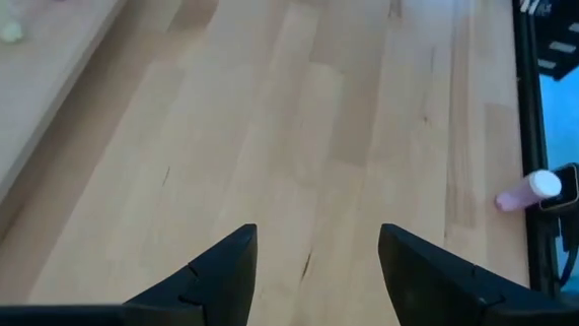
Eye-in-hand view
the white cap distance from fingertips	318 mm.
